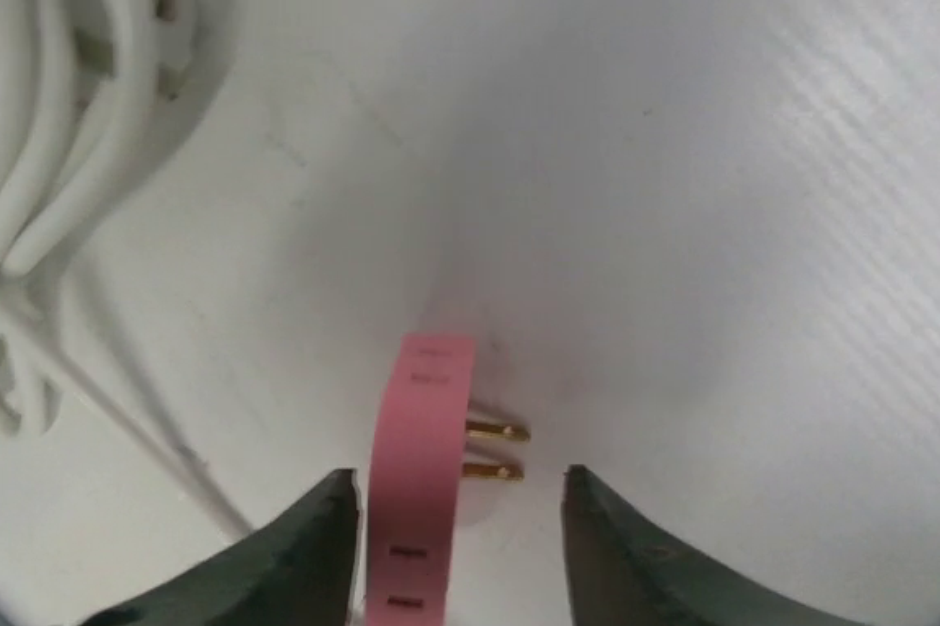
### Is the flat pink plug at (x=420, y=491) less than 40 mm away from the gripper tips or not?
a: Yes
b: No
a

